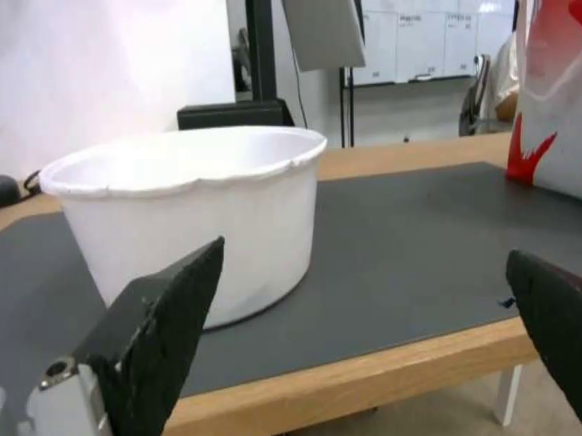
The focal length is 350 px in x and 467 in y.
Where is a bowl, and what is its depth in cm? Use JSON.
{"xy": [189, 207], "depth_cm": 22.7}
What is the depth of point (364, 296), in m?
0.301
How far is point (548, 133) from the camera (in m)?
0.452
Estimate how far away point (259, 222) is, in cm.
25.9
